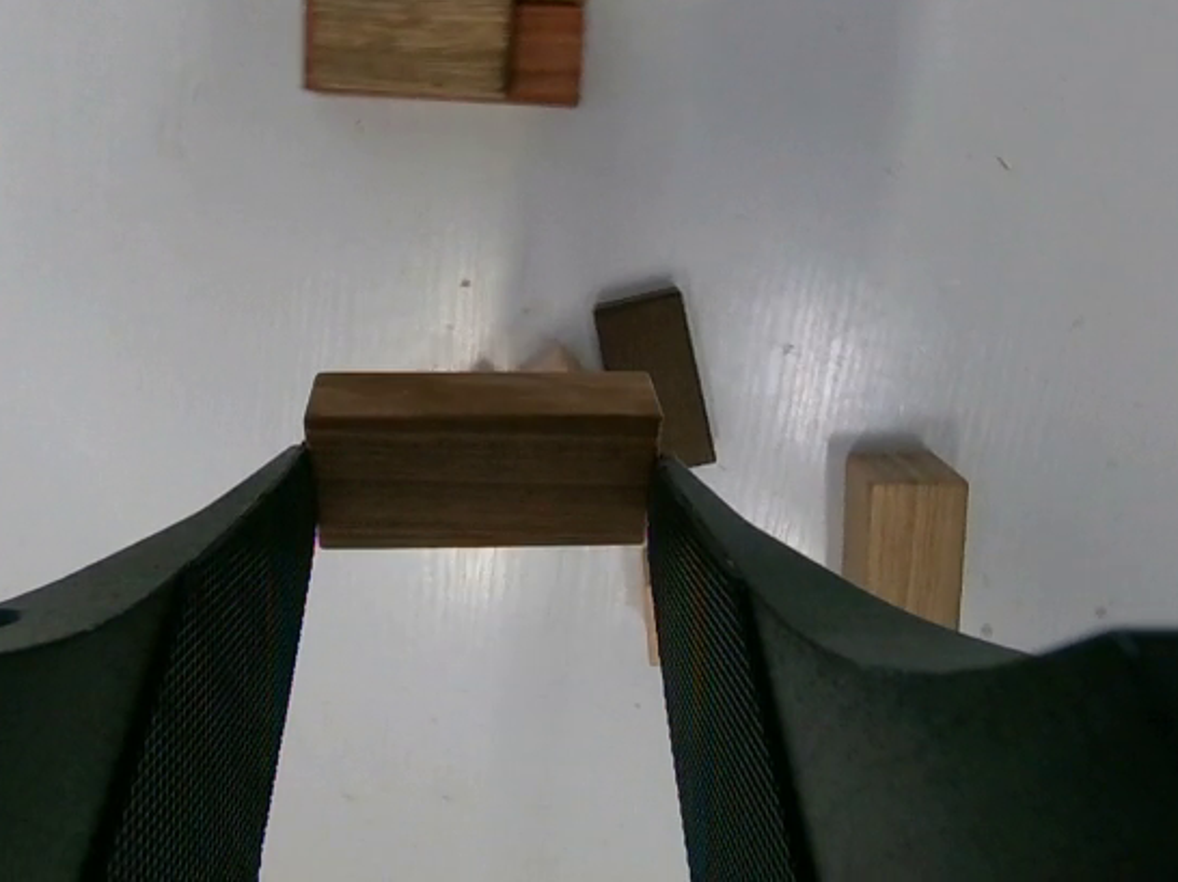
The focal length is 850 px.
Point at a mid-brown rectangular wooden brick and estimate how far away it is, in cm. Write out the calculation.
Position in the image: (482, 462)
Edges: (311, 461), (657, 457)
Apparent span = √((657 - 311)² + (461 - 457)²) = 346 px
Physical span ≈ 5.7 cm
Depth = focal length · physical span / apparent span = 850 · 5.7 / 346 = 14.0 cm
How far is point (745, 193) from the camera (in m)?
0.277
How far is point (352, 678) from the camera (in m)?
0.329
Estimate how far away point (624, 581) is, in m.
0.309
